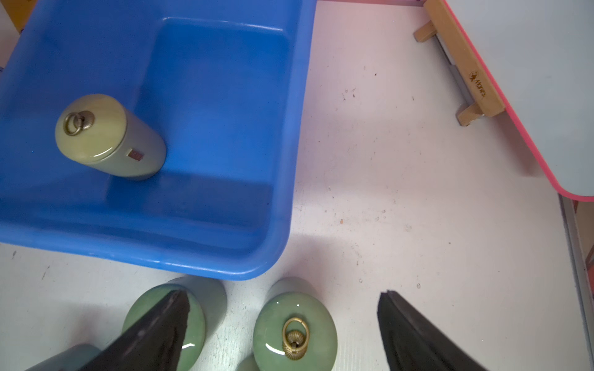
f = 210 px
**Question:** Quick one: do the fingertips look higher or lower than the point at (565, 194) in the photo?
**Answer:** Lower.

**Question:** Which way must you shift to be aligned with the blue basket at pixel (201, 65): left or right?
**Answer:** Left.

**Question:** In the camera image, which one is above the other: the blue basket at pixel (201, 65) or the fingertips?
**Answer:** The blue basket at pixel (201, 65).

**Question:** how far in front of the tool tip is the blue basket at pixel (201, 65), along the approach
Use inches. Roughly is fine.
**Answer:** ~14 in.

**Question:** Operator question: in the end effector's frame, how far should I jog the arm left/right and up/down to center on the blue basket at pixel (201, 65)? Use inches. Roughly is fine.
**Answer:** Left by 6 in, up by 4 in.

